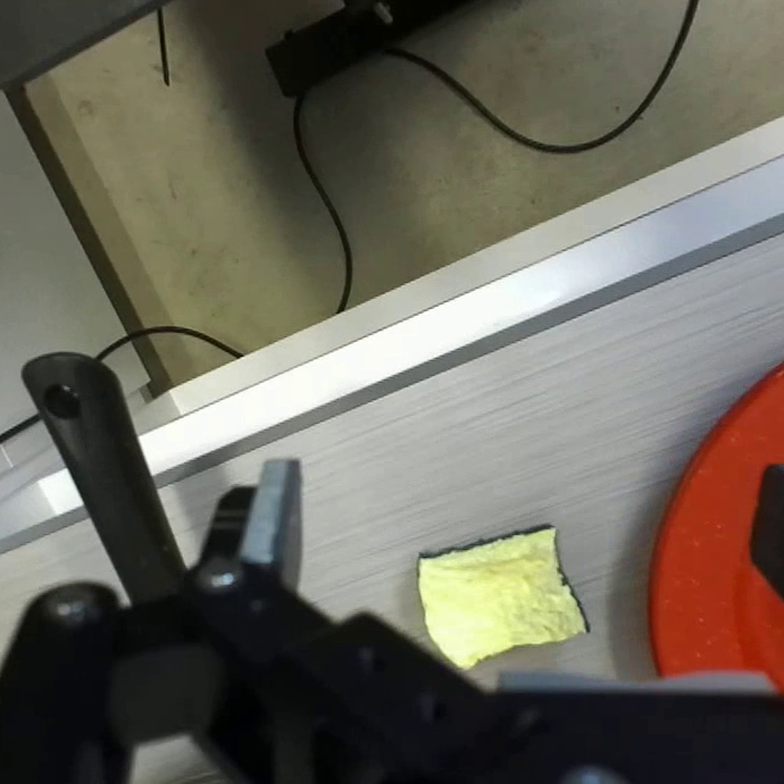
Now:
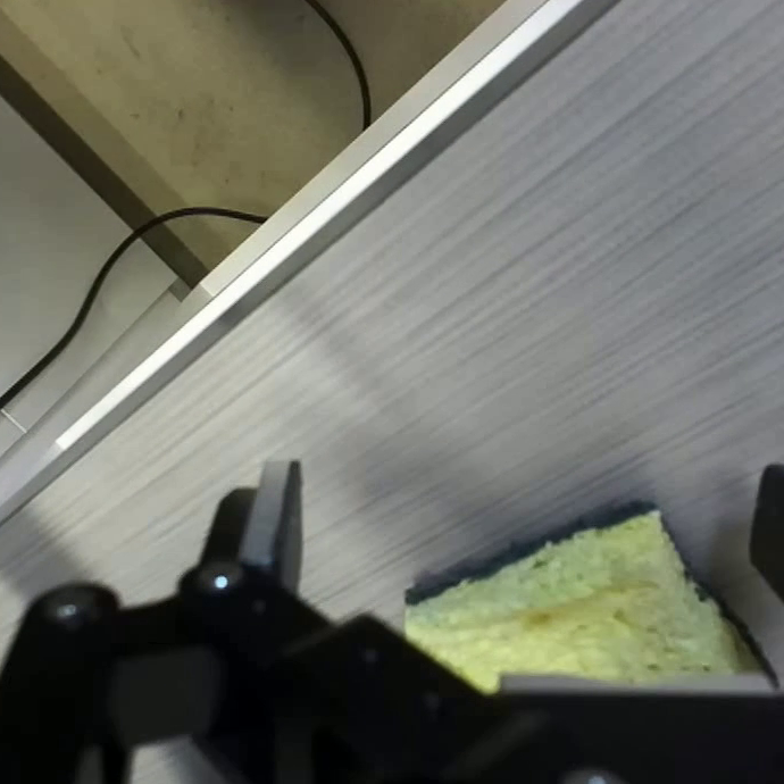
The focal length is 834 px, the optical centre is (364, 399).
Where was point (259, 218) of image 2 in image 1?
[235, 352]
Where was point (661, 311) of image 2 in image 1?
[584, 436]
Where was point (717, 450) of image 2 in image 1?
[594, 506]
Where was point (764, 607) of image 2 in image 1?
[599, 599]
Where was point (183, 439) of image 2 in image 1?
[344, 444]
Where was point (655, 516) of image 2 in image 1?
[561, 531]
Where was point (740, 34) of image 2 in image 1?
[635, 338]
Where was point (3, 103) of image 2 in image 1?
[53, 200]
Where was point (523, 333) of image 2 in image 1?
[525, 431]
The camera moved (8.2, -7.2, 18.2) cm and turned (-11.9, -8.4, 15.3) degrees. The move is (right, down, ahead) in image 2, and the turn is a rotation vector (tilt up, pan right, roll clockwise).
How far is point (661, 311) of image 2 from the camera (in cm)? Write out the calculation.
Match in image 1: (584, 436)
Lens distortion: small
Without the rotation = (584, 436) rotated by (11.9, 8.4, -15.3) degrees = (704, 179)
Shift in y = 179 - 311 = -132 px
Pixels from centre = 179 - 399 = -220 px
Depth = (focal length * move down - pixels from centre * move ahead) / shift = (834 * (-7.2) - (-220) * 18.2) / (-132) = (-6004.8 - (-4004)) / (-132) = -2000.8 / (-132) = 15.2 cm
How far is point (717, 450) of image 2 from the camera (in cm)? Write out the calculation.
Match in image 1: (594, 506)
Lens distortion: small
Without the rotation = (594, 506) rotated by (11.9, 8.4, -15.3) degrees = (730, 250)
Shift in y = 250 - 450 = -200 px
Pixels from centre = 250 - 399 = -149 px
Depth = (focal length * move down - pixels from centre * move ahead) / shift = (834 * (-7.2) - (-149) * 18.2) / (-200) = (-6004.8 - (-2711.8)) / (-200) = -3293 / (-200) = 16.5 cm
